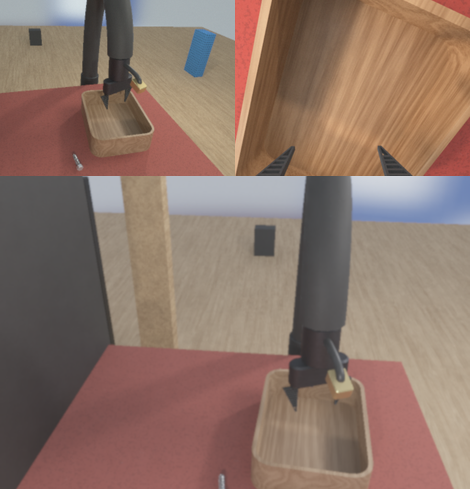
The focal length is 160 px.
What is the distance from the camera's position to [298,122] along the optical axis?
23.1cm

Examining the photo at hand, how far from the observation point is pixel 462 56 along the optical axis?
0.586ft

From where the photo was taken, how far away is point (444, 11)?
0.128 meters

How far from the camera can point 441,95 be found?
19.2 centimetres

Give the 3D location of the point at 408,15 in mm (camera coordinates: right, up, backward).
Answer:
(53, 69, -160)

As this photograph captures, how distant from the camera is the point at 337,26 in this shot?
0.193 meters

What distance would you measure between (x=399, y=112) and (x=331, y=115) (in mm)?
96

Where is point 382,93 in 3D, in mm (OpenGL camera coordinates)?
(40, -7, -218)

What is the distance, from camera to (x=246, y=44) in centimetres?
20.1

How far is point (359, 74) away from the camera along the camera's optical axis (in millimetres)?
210

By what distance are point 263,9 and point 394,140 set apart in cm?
22.7

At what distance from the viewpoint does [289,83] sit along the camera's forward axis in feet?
0.700

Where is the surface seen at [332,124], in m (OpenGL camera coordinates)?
(-0.030, -0.054, -0.232)

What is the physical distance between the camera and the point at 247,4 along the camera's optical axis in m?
0.187
